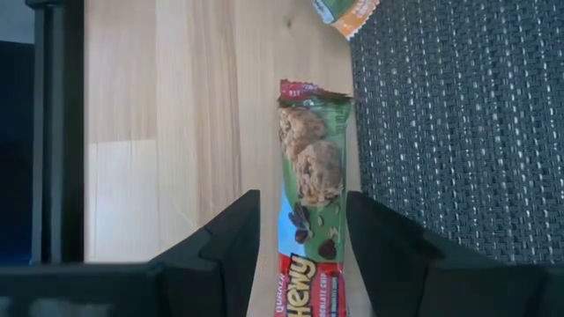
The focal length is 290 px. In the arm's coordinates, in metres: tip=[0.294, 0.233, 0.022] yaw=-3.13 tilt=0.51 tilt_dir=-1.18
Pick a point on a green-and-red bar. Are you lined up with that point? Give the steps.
Green-and-red bar: at (310, 202)
Where the gripper would land: (312, 204)
Error right in the picture ≈ -0.001 m
Error up in the picture ≈ 0.001 m
Picture right, in the arm's axes = (cos(yaw), sin(yaw)) = (cos(-3.13), sin(-3.13)) = (-1.000, -0.012)
Picture up, in the arm's axes = (-sin(yaw), cos(yaw)) = (0.012, -1.000)
Move = error right × picture right + error up × picture up = -0.001 × (-1.000, -0.012) + 0.001 × (0.012, -1.000) = (0.001, -0.001) m
Target = tip + move = (0.294, 0.233) + (0.001, -0.001) = (0.295, 0.232) m
Distance to move = √(0.001² + (-0.001)²) = 0.001 m
Lined up (within 0.02 m)? 0.001 < 0.02, so yes
